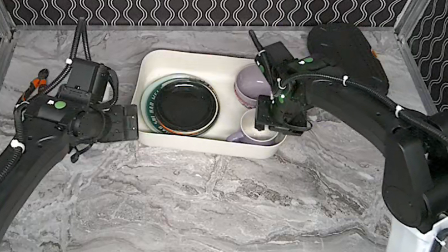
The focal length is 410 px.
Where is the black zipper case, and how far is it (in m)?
(354, 44), 1.110 m
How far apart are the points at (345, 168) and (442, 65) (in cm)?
40.4
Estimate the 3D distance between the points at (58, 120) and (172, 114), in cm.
44.0
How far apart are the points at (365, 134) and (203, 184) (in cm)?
43.6
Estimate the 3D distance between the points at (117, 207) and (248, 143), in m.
0.314
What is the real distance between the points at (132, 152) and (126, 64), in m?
0.271
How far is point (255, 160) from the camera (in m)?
0.961
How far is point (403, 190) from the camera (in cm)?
51.5
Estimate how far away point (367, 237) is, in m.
0.857
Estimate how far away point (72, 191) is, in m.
0.914
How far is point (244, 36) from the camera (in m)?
1.210
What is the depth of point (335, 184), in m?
0.929
